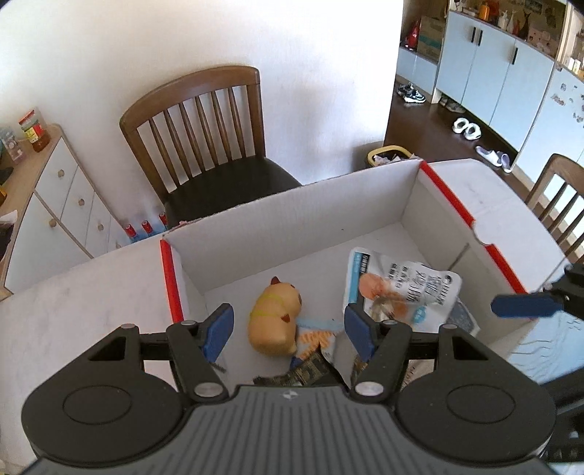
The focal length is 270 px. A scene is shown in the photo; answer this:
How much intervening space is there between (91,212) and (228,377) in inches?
33.56

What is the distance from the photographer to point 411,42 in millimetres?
1917

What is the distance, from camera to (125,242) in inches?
39.49

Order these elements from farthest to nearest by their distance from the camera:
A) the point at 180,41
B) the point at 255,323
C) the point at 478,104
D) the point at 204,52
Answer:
the point at 478,104 → the point at 204,52 → the point at 180,41 → the point at 255,323

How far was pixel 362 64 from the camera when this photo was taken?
88.0cm

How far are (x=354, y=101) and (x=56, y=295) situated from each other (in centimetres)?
115.1

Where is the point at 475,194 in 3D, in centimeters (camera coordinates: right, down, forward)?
(31.1, -7.4, 38.5)

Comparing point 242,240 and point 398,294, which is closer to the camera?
point 398,294

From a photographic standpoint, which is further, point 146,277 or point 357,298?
point 146,277

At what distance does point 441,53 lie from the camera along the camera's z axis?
167.3 cm

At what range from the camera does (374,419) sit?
0.046 m

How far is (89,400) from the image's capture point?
4.3 centimetres

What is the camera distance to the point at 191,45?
2.088 ft

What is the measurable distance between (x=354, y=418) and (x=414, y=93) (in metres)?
2.668

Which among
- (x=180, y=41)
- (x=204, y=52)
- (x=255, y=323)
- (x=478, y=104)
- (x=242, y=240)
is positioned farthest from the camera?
(x=478, y=104)

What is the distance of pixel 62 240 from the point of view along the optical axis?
21.82 inches

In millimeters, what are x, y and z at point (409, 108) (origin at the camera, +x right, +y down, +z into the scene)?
(1028, -1136, 2056)

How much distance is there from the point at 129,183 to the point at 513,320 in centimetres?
114.3

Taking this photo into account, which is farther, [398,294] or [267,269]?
[267,269]

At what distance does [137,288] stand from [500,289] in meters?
0.409

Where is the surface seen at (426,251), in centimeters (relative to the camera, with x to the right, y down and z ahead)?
(16.6, 1.7, 30.9)

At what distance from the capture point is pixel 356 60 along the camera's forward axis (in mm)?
861

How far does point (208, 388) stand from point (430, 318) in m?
0.224
